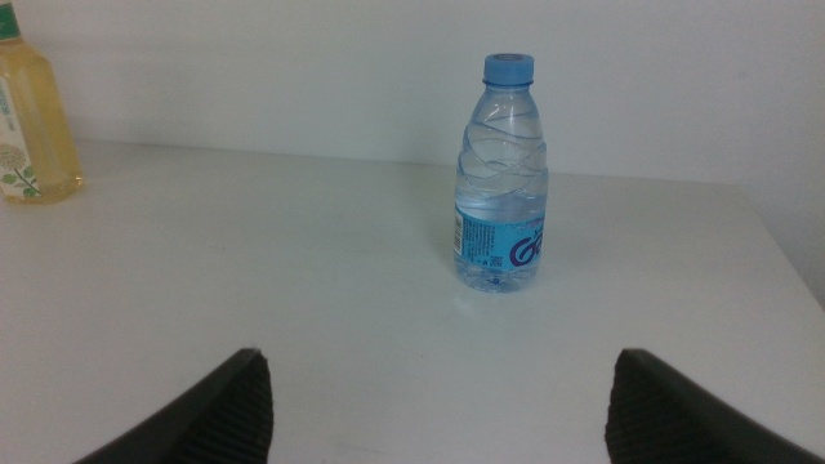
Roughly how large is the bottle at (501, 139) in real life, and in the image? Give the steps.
Physical size ~ 16.6 cm
Opposite edges: (498, 292), (504, 55)
Size in pixels = sqrt((504 - 498)**2 + (292 - 55)**2) = 237 px
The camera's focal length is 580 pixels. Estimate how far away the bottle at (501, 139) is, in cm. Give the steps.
Distance = focal length * physical size / size in pixels = 580 * 16.6 / 237 = 40.6 cm
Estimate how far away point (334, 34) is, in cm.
59.8
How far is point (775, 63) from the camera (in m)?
0.537
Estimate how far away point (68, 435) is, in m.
0.317
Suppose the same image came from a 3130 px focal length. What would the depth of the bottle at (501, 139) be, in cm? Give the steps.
Distance = focal length * physical size / size in pixels = 3130 * 16.6 / 237 = 219.2 cm
